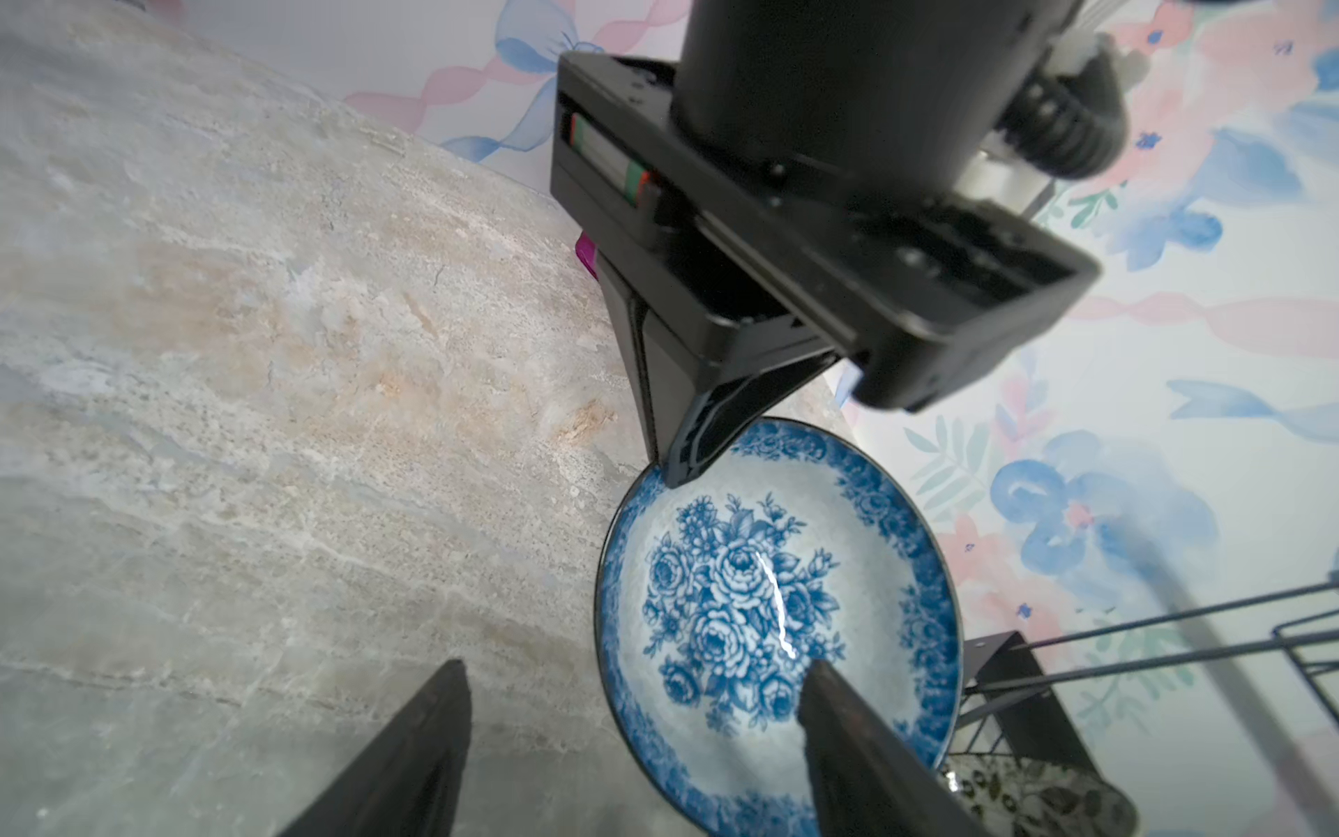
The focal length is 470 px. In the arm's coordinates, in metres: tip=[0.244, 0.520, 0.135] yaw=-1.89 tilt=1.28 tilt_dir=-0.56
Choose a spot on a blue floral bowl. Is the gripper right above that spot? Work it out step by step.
Blue floral bowl: pixel (779, 616)
Where the gripper would land: (435, 763)
Offset right in the picture ≈ 0.081 m
Offset up in the picture ≈ 0.039 m
Picture right, in the arm's axes = (cos(yaw), sin(yaw)) = (cos(-1.89), sin(-1.89)) = (-0.314, -0.949)
Picture up, in the arm's axes = (-sin(yaw), cos(yaw)) = (0.949, -0.314)
Move = offset right · picture right + offset up · picture up = 0.081 · (-0.314, -0.949) + 0.039 · (0.949, -0.314) = (0.012, -0.089) m
Target = tip + move = (0.244, 0.520) + (0.012, -0.089) = (0.256, 0.431) m
Length of the move = √(0.012² + (-0.089)²) = 0.090 m
Lined up (within 0.02 m)? 0.090 ≥ 0.02, so no
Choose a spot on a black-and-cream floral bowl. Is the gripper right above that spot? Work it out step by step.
Black-and-cream floral bowl: pixel (1036, 803)
Where the gripper would land: (435, 763)
Offset right in the picture ≈ 0.302 m
Offset up in the picture ≈ 0.002 m
Picture right, in the arm's axes = (cos(yaw), sin(yaw)) = (cos(-1.89), sin(-1.89)) = (-0.314, -0.949)
Picture up, in the arm's axes = (-sin(yaw), cos(yaw)) = (0.949, -0.314)
Move = offset right · picture right + offset up · picture up = 0.302 · (-0.314, -0.949) + 0.002 · (0.949, -0.314) = (-0.093, -0.287) m
Target = tip + move = (0.244, 0.520) + (-0.093, -0.287) = (0.151, 0.233) m
Length of the move = √((-0.093)² + (-0.287)²) = 0.302 m
Lined up (within 0.02 m)? 0.302 ≥ 0.02, so no
